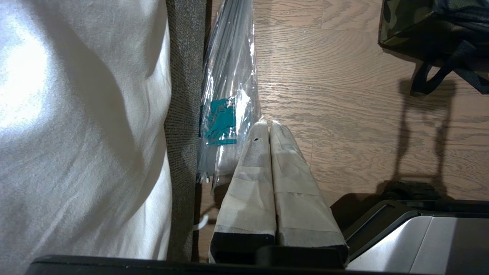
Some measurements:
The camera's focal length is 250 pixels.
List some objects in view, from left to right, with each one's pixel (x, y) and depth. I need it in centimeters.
- white bed sheet: [85, 85], 14.1 cm
- camouflage storage bag: [447, 36], 44.4 cm

